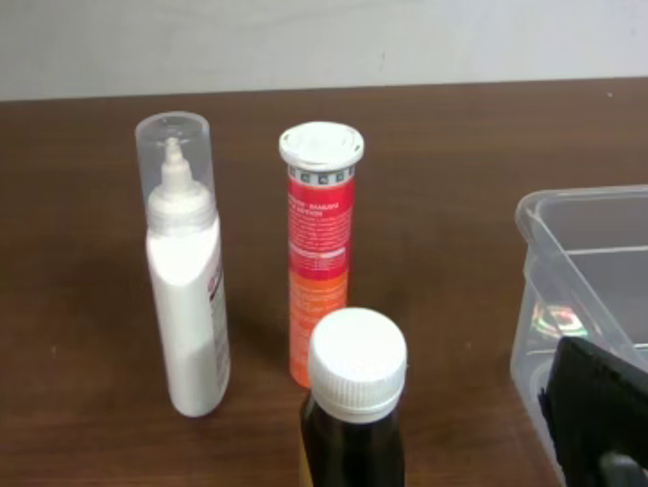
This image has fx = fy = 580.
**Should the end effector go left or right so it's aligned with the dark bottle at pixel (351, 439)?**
Right.

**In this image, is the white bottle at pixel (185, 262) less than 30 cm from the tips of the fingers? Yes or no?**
Yes.

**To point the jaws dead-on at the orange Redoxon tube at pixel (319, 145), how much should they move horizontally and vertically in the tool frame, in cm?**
2.0 cm right, 2.4 cm down.

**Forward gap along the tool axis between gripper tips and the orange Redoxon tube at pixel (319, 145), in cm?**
Approx. 14.4 cm.

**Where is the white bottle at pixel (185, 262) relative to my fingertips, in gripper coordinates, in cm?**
3.5 cm left, 6.8 cm down, 12.6 cm forward.

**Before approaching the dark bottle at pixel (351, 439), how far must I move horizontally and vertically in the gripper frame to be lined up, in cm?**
2.5 cm right, 8.1 cm down.

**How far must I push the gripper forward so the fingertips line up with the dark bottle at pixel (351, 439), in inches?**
Approx. 2.1 in.

